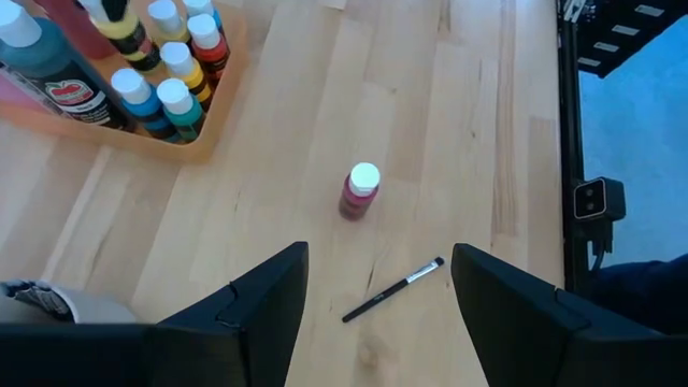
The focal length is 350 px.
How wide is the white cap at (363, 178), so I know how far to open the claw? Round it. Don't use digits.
Three centimetres.
